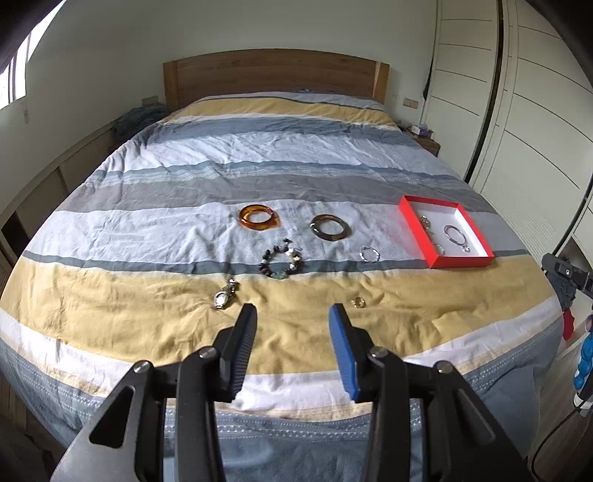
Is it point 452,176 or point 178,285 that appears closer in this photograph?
point 178,285

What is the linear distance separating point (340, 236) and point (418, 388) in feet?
1.306

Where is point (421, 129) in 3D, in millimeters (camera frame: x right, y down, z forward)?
(1140, -1071, 1586)

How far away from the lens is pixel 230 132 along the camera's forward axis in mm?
926

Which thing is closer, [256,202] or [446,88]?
[256,202]

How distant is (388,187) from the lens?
0.617 metres

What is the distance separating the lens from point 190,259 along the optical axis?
38.0 cm

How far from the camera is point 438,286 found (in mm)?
363

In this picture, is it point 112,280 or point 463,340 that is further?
point 112,280

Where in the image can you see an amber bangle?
(258, 217)

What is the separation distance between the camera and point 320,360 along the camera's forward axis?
10.64 inches

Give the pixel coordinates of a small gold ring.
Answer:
(358, 303)

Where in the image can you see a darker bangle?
(331, 227)

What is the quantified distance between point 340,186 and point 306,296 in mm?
367

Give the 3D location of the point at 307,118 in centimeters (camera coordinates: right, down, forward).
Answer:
(7.8, -75.3, 115.7)

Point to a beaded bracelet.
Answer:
(282, 261)

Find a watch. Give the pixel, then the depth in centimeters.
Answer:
[225, 295], 33.5 centimeters

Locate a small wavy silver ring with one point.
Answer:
(370, 255)

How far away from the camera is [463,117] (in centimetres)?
119.2

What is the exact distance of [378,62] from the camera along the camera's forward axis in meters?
1.313

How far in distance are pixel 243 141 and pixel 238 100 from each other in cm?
67.9

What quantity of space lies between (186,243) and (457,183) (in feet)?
3.196

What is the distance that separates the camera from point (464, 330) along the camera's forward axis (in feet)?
0.965
